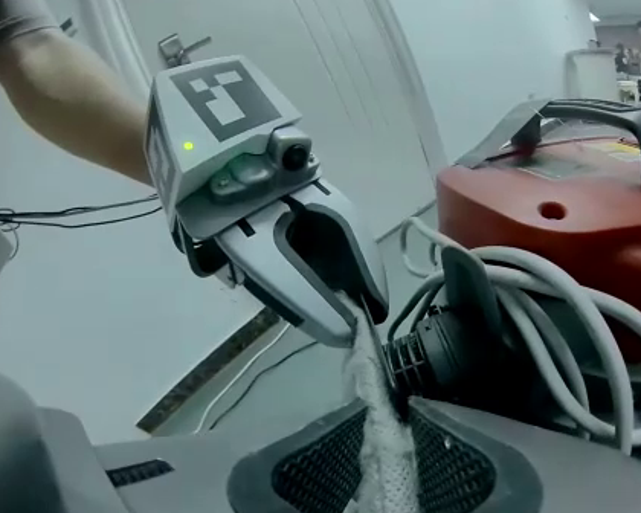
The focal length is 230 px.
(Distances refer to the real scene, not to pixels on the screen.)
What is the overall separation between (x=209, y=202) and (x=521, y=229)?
161mm

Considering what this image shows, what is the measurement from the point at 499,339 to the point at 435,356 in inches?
1.22

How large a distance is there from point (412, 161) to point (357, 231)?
1028 mm

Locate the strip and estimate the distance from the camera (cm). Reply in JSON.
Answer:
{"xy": [382, 464], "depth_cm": 8.0}

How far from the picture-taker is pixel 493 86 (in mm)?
1010

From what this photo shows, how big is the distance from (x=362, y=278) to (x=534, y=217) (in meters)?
0.106

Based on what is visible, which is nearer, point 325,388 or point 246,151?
point 246,151

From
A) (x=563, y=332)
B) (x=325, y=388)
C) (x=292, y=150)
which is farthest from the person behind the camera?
(x=325, y=388)

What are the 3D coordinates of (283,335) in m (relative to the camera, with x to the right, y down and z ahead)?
(-0.150, 0.294, 0.864)

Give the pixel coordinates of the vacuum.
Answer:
(589, 243)

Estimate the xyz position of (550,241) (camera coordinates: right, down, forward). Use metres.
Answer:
(0.090, -0.009, 0.064)

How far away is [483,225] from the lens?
98mm

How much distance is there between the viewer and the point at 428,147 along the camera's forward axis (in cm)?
100.3

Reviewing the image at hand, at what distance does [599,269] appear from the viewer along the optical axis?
5.1 centimetres

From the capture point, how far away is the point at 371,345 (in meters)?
0.118

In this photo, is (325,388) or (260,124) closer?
(260,124)

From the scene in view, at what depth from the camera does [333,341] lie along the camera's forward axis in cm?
13.0

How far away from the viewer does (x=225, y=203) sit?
13.7 cm

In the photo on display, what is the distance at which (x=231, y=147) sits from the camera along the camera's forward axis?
12.5 cm
